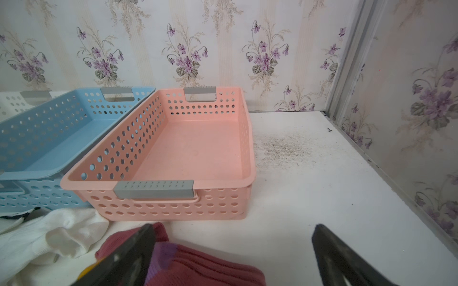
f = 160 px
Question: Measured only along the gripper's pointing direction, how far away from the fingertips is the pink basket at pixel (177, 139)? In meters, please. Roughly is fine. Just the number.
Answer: 0.27

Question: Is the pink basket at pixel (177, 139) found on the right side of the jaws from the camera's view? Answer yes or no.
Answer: No

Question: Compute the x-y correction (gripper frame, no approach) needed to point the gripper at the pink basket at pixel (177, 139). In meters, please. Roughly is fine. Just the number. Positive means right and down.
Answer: -0.12, 0.07

